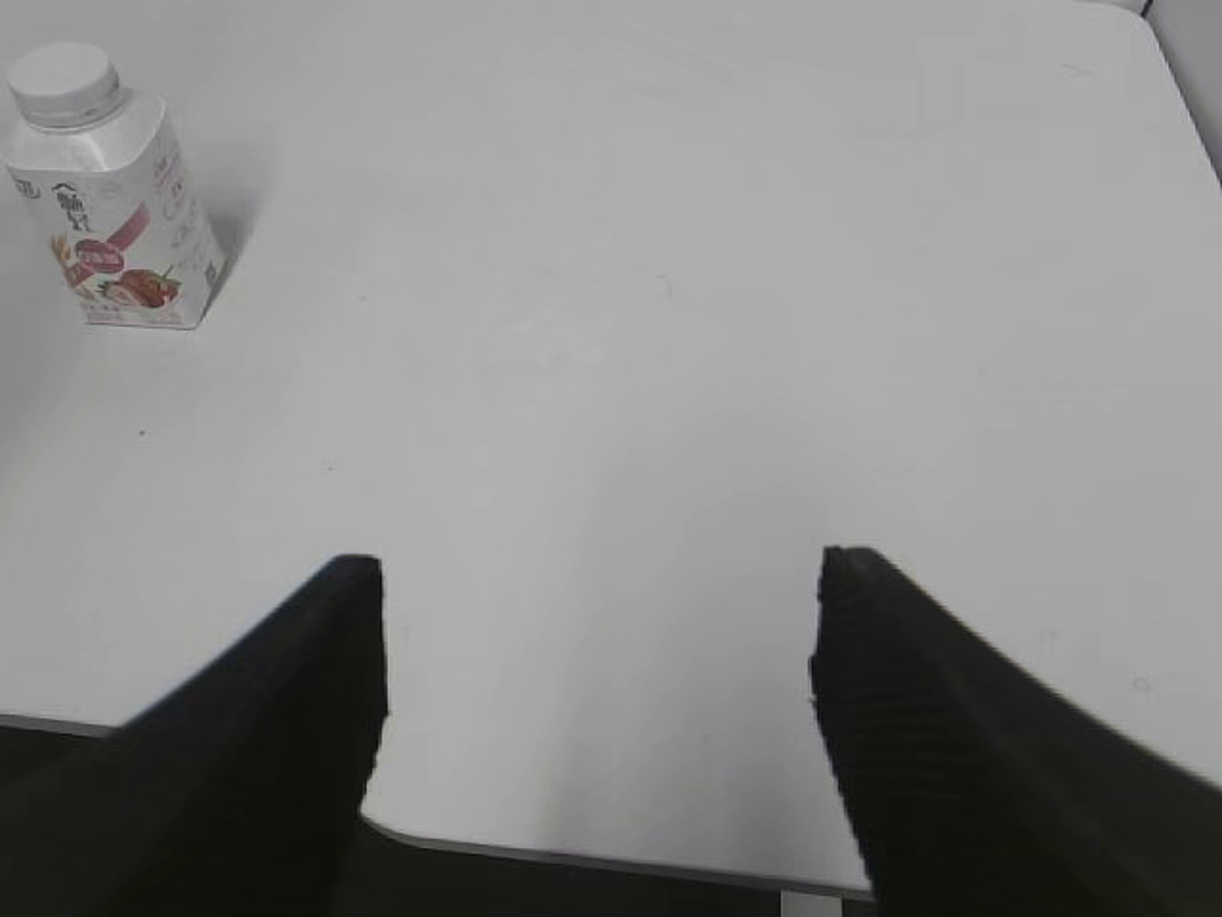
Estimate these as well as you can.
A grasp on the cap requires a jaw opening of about 3.9 cm.
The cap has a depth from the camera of 36.7 cm.
